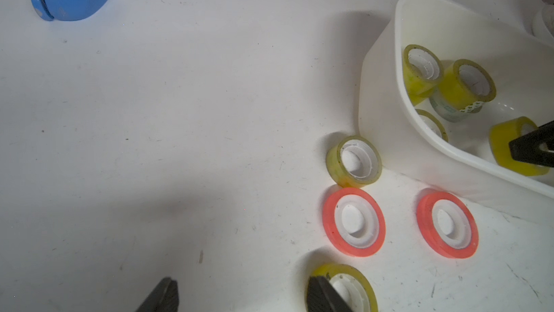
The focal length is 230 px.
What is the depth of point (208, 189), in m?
0.180
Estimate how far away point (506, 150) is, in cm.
19.2
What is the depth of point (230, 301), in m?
0.156
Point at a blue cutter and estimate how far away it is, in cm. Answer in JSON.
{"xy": [68, 0], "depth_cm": 19.2}
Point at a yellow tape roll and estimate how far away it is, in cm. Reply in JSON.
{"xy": [353, 162], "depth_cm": 21.0}
